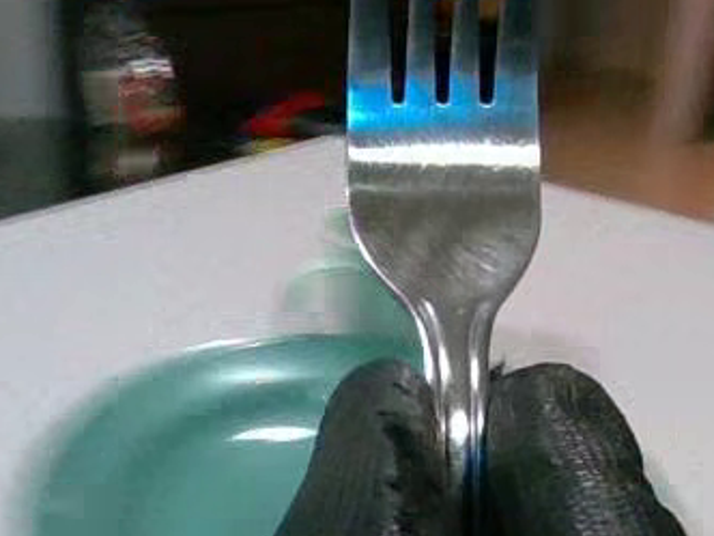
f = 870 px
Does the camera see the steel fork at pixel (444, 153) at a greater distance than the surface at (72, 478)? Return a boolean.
false
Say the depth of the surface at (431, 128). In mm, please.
It's roughly 119 millimeters from the lens.
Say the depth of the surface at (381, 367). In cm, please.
8.9 centimeters.
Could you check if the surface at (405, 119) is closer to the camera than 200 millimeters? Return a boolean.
true
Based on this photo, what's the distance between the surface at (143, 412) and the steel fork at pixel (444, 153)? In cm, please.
It comes to 25.8 centimeters.
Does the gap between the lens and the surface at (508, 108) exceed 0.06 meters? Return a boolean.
true
